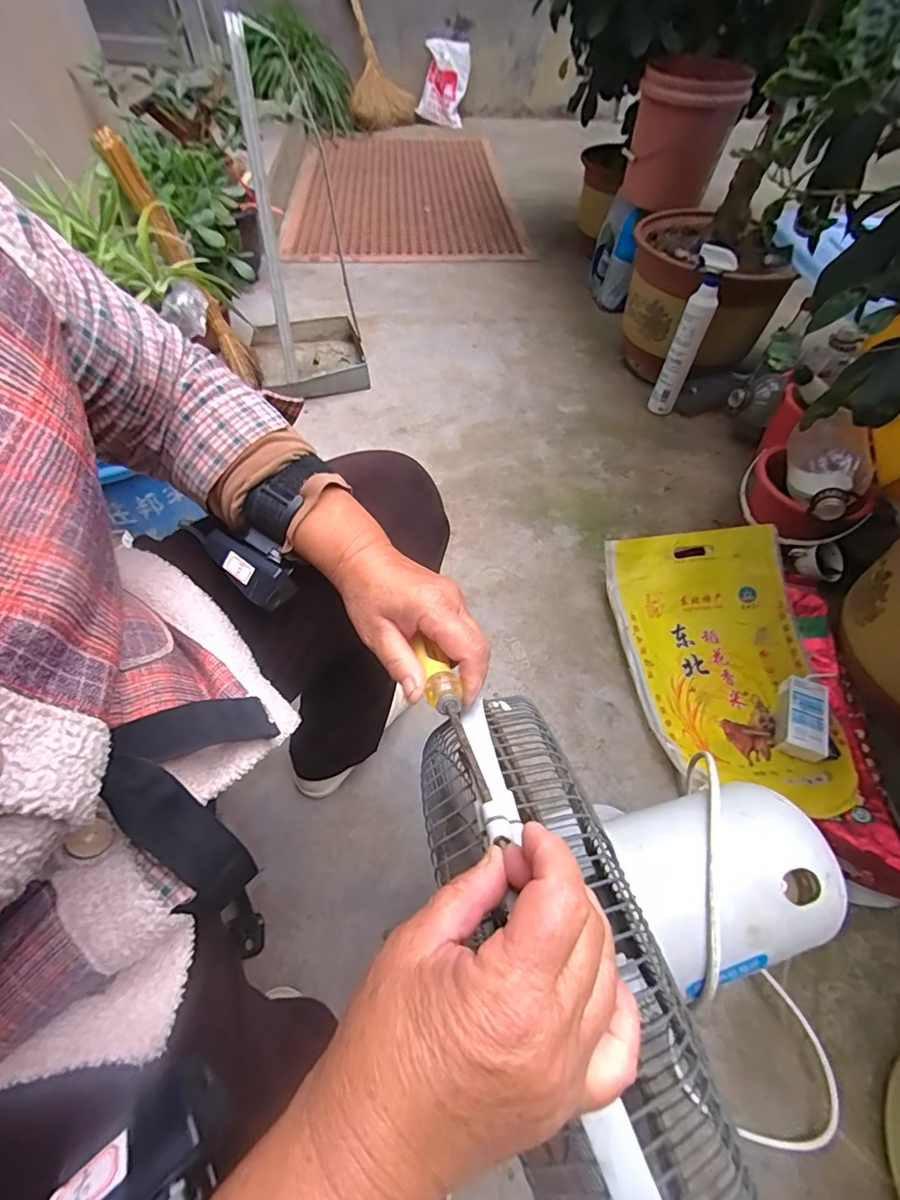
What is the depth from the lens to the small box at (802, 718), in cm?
73.2
